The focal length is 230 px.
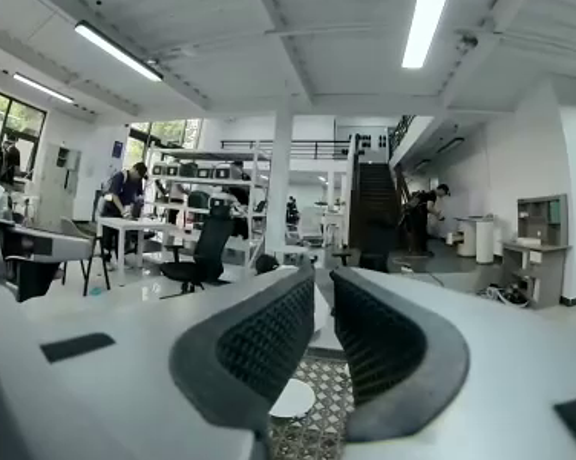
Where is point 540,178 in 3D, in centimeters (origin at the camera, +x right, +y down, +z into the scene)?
(326.9, -40.3, 195.3)

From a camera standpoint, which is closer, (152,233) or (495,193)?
(495,193)

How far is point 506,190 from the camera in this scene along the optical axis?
9.063 feet

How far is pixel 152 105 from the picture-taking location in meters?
4.155

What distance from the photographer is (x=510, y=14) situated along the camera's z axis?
73.5cm

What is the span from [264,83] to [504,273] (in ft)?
14.767

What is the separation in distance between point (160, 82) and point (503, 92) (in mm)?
5384

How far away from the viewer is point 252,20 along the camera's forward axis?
5.430ft

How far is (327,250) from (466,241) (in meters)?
2.747

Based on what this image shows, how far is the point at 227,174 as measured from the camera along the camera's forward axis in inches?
126.59

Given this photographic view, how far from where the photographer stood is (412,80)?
2.283m

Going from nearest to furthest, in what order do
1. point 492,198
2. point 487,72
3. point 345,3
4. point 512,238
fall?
point 345,3, point 487,72, point 512,238, point 492,198

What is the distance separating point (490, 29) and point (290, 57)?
2033mm

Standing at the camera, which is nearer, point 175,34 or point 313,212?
point 175,34

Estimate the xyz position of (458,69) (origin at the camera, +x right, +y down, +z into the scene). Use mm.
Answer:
(1989, -1758, 1788)

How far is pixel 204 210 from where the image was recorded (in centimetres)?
323.0

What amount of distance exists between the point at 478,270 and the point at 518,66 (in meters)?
2.870

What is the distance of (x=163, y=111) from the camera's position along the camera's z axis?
13.409ft

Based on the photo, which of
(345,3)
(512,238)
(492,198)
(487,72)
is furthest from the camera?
(492,198)

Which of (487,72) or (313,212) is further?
(313,212)

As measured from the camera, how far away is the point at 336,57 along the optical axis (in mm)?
2102

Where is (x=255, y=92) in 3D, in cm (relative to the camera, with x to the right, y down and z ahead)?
(-59.6, -213.1, 326.6)

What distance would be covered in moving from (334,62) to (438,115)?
184.0cm
